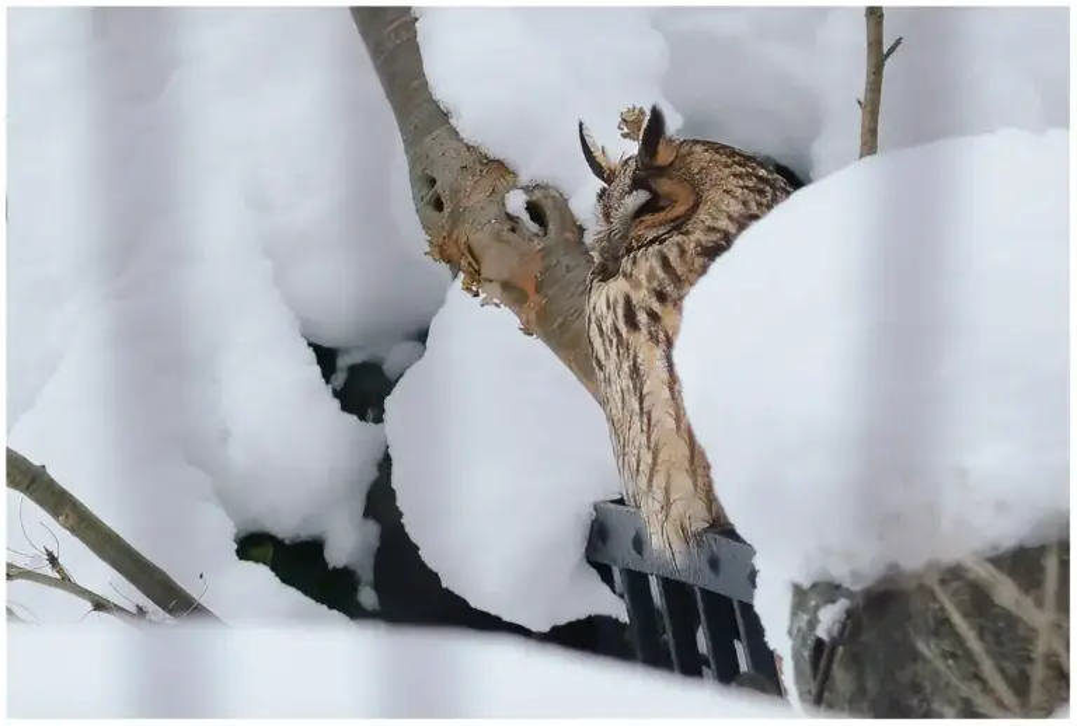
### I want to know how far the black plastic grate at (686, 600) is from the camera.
38.4 inches

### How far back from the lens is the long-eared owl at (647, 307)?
38.1 inches

